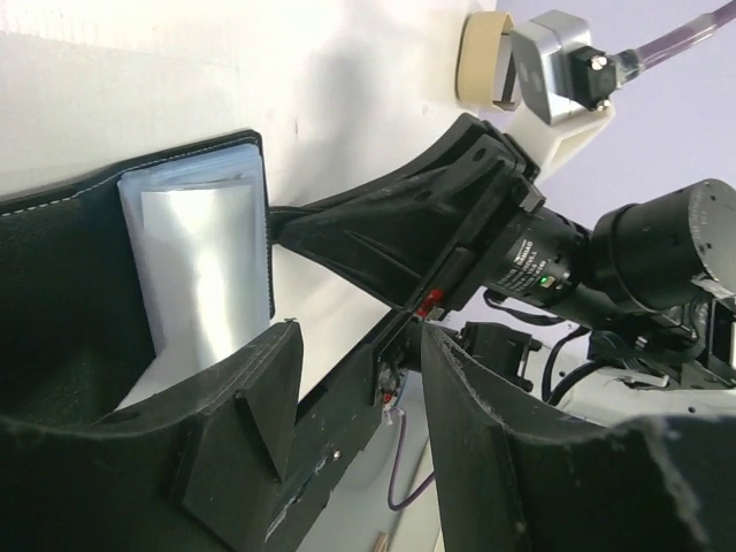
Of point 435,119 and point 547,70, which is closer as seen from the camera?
point 547,70

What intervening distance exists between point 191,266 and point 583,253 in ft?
0.666

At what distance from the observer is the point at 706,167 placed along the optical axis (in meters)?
0.625

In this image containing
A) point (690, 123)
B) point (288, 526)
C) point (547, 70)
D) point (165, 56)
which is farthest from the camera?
point (690, 123)

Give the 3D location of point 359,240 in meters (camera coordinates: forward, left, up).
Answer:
(0.239, 0.007, 0.021)

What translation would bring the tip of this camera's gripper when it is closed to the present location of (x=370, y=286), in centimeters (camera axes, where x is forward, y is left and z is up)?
(9.9, -0.3, 1.3)

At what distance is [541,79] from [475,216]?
2.64 inches

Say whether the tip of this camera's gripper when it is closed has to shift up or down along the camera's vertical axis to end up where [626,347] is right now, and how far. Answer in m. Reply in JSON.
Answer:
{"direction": "down", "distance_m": 0.025}

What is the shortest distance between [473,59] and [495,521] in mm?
532

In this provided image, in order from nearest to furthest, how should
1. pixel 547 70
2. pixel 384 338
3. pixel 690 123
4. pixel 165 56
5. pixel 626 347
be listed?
pixel 165 56 < pixel 547 70 < pixel 626 347 < pixel 384 338 < pixel 690 123

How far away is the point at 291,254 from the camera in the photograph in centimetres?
27.1

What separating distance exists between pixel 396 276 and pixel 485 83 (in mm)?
364

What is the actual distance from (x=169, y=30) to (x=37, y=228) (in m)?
0.084

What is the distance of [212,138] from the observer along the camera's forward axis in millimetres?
189

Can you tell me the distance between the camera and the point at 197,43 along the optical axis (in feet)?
0.562

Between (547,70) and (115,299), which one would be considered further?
(547,70)

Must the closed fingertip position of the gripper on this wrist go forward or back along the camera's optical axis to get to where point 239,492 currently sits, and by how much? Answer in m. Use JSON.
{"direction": "back", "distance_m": 0.065}

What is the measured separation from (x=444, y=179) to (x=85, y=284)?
160mm

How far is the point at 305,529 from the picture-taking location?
0.391m

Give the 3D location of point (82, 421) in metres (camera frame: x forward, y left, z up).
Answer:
(0.156, 0.102, -0.050)

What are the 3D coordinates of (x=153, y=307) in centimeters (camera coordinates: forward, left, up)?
(17.4, 8.5, -1.1)

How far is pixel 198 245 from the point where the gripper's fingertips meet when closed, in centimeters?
7.5

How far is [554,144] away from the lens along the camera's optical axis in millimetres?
209

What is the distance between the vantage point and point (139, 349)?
175 millimetres

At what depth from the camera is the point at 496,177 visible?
0.691ft

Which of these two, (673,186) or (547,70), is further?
(673,186)

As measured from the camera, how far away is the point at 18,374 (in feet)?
0.435
